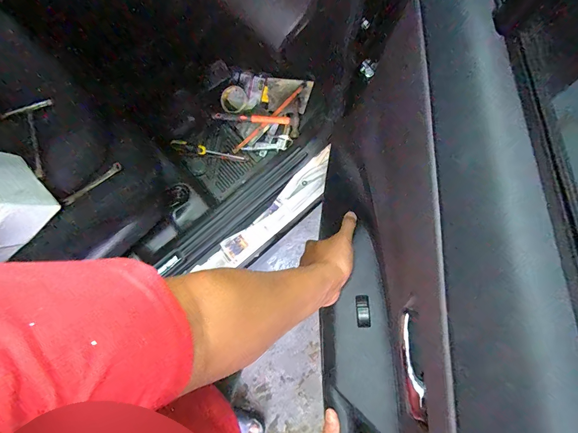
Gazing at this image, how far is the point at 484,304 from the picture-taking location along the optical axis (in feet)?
0.854

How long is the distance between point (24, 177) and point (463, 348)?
74.5cm

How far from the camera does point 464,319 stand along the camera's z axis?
0.876 feet

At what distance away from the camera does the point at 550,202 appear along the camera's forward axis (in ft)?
0.787

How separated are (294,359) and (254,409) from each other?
22.2 cm

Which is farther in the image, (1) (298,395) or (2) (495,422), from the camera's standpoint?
(1) (298,395)

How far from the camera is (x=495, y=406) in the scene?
0.794 ft

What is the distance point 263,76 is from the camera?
1.047m

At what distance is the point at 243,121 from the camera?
3.447ft

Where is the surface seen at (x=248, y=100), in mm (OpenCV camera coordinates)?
(-132, -379, 1061)

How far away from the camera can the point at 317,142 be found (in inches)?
36.63

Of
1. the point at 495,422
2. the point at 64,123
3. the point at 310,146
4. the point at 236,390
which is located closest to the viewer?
the point at 495,422

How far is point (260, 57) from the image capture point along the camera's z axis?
1081 millimetres

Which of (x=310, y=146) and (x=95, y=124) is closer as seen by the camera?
(x=95, y=124)

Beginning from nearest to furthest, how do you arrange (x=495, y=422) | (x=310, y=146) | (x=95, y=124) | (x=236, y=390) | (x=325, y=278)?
(x=495, y=422) → (x=325, y=278) → (x=95, y=124) → (x=310, y=146) → (x=236, y=390)

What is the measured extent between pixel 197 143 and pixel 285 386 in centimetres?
93.1

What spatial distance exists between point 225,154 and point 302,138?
10.18 inches

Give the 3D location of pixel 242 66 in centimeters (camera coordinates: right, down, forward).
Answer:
(-15.4, -49.2, 107.1)

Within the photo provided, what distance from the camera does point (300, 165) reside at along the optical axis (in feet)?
3.142

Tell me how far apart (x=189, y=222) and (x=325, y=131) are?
0.468 m

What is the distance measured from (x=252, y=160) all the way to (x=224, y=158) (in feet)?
0.302

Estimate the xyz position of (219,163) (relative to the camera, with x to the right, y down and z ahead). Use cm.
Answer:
(-22.2, -16.8, 103.9)

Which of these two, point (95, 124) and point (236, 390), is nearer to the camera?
point (95, 124)
